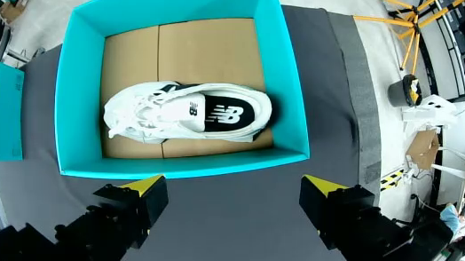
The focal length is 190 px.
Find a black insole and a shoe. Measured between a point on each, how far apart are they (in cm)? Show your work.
Black insole: at (227, 114), depth: about 30.2 cm
Shoe: at (148, 113), depth: about 25.5 cm
Difference in the image plane: about 11.5 cm
Depth difference = 30.2 - 25.5 = 4.7 cm
Total distance = sqrt(difference in the image plane^2 + depth difference^2) = sqrt(11.5^2 + 4.7^2) = 12.4 cm
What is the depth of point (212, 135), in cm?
25.7
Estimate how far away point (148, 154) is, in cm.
32.6
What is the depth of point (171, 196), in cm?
32.4
